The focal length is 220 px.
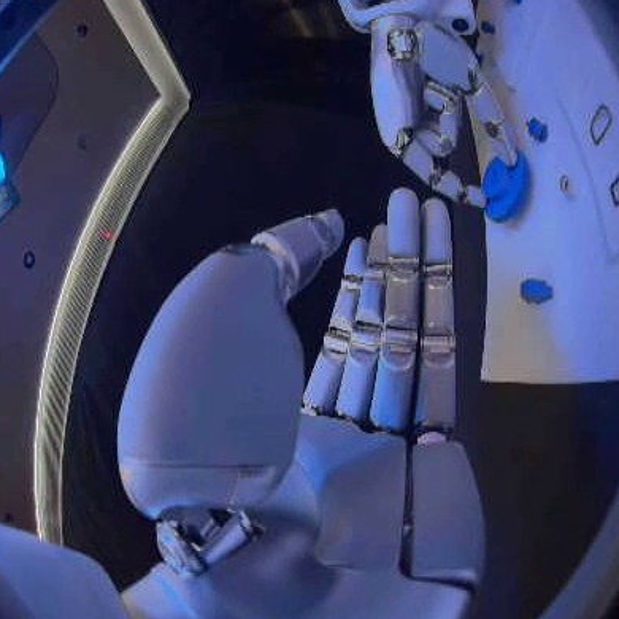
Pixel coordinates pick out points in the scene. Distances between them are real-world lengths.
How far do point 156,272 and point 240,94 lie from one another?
106.4 centimetres

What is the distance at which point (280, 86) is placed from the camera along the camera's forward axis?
97.6 centimetres

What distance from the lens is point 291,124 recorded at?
86.9cm

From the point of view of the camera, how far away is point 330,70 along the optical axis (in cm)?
88.3

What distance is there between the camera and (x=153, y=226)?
3.099 ft

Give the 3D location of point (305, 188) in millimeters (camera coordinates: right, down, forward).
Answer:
(-12, -369, 761)

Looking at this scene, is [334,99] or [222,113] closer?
[334,99]

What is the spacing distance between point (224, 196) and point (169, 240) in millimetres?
341

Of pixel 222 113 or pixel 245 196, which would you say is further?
pixel 222 113

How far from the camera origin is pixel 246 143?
918mm

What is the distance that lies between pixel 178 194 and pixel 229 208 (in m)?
0.422

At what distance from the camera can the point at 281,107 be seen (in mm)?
925

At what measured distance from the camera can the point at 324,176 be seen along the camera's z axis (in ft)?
2.456

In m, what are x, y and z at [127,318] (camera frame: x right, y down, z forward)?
(-0.911, 0.054, 0.837)

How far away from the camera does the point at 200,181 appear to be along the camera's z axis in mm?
934

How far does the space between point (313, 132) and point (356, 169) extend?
0.918 ft

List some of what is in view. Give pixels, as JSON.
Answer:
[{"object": "gear", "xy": [505, 186]}]
